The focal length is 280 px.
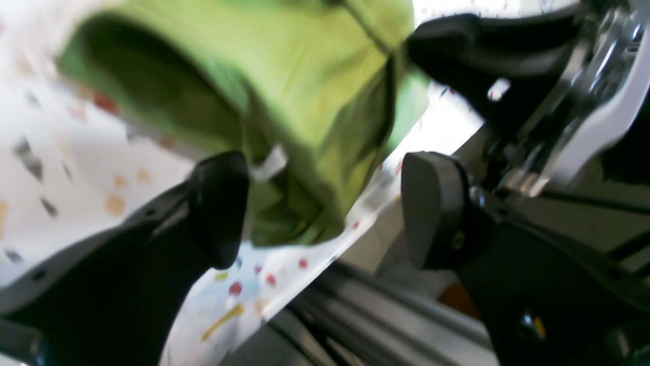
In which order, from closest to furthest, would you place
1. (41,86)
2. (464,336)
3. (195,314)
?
(41,86) → (195,314) → (464,336)

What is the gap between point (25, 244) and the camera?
0.11m

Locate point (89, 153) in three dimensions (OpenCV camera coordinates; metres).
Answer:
(-0.112, -0.015, 0.127)

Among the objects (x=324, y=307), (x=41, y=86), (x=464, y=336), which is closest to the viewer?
(x=41, y=86)

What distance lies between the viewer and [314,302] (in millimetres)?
281

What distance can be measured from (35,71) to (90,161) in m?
0.04

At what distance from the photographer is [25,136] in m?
0.11

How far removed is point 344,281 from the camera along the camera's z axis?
284 mm

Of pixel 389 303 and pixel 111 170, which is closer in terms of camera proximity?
pixel 111 170

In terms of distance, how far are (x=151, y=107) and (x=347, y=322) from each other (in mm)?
232

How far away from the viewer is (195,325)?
166mm

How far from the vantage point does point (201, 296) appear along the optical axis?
16.8 centimetres

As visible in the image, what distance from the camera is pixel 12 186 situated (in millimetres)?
111

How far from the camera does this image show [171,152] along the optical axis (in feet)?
0.49

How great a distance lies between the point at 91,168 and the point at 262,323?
0.454ft

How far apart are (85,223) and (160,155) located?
0.04 m

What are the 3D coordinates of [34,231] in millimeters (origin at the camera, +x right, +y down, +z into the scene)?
(-127, 20, 116)

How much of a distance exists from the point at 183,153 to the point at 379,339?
0.702ft

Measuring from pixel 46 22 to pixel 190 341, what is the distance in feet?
0.57

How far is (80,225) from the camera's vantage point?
127 millimetres

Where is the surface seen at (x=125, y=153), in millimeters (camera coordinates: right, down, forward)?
(-101, -16, 136)

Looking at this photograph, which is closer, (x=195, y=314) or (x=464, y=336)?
(x=195, y=314)

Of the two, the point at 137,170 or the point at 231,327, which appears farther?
the point at 231,327
